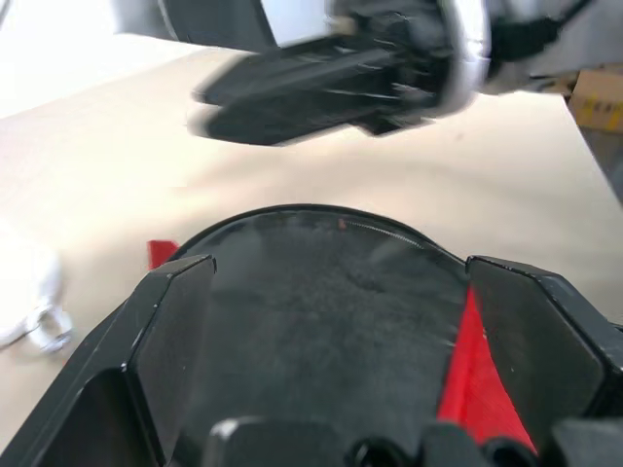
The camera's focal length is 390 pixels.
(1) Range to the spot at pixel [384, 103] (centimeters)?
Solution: 13.7
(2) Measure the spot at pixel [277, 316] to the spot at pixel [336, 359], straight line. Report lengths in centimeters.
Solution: 3.7
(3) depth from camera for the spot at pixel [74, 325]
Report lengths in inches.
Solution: 7.4
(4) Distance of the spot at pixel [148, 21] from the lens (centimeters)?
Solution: 83.8
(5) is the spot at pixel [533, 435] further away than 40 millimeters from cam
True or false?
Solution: true
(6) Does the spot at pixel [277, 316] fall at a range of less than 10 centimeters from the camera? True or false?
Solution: false
